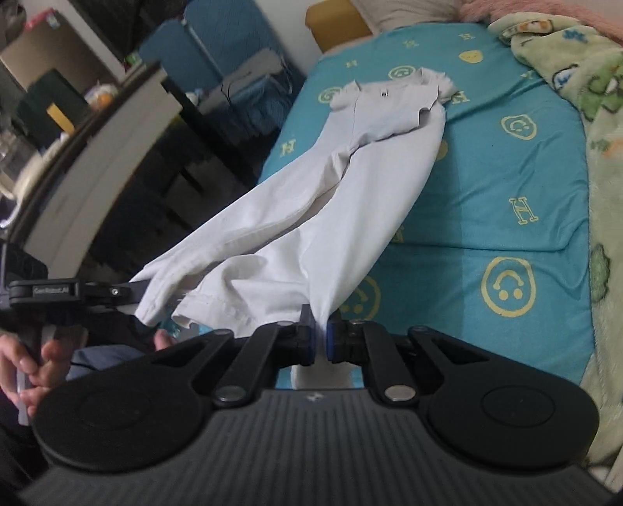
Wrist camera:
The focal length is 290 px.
Operator: Is it the surface at (159,443) or the surface at (192,109) that's farther from the camera?
Robot: Comparing the surface at (192,109) and the surface at (159,443), the more distant object is the surface at (192,109).
Operator: Estimate depth: the surface at (552,157).
Robot: Measured from the camera, the surface at (552,157) is 13.7 inches away.
Operator: Which is nearer to us in this shot, the surface at (479,315) or the surface at (219,181)?
Robot: Comparing the surface at (479,315) and the surface at (219,181), the smaller distance from the camera belongs to the surface at (479,315).
Operator: Depth to the surface at (516,338), please.
Robot: The depth of the surface at (516,338) is 10.0 inches.
Operator: From this vantage point, how far off is the surface at (109,119)?
Robot: Looking through the camera, the surface at (109,119) is about 22.6 inches away.
Operator: What's the as-the-crow-flies distance from the surface at (109,119) to the surface at (552,157)?
Robot: The real-world distance between the surface at (109,119) and the surface at (552,157) is approximately 38.9 inches.
Operator: what is distance between the surface at (192,109) and the surface at (479,315)
Robot: Straight-line distance, the surface at (192,109) to the surface at (479,315): 37.9 inches.
